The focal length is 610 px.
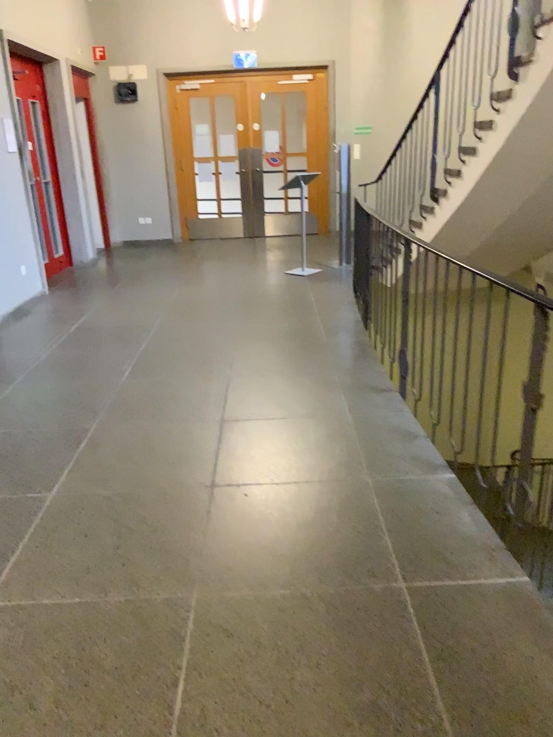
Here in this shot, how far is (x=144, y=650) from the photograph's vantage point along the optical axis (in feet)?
5.90

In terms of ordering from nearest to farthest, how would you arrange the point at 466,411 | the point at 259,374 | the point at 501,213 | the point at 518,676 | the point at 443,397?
the point at 518,676
the point at 466,411
the point at 443,397
the point at 259,374
the point at 501,213

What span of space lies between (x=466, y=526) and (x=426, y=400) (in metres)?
0.92

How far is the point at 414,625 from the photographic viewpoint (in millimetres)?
1856

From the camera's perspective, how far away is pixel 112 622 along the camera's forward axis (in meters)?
1.91

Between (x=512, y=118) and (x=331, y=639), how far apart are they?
125 inches

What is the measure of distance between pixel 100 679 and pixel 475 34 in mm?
4395

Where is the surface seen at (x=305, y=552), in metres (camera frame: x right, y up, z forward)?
(0.11, -0.70, 2.21)

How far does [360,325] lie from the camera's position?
4.93 metres

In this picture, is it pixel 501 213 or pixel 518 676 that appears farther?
pixel 501 213

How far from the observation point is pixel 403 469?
9.06 feet

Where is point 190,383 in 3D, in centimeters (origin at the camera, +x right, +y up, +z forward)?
(-54, -14, 386)

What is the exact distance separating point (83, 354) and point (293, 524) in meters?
2.62

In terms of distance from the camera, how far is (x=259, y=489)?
264 centimetres

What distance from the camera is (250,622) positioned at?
1895mm

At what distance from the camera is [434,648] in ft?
5.81

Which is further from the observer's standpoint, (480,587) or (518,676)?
(480,587)

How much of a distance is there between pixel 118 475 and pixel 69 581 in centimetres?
74

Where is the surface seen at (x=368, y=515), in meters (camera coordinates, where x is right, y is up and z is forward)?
(0.37, -0.61, 2.43)

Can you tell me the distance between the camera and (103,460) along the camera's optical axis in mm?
2936

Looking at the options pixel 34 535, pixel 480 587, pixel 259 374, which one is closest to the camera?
pixel 480 587

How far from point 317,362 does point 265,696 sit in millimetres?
2678

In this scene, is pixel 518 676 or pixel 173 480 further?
pixel 173 480
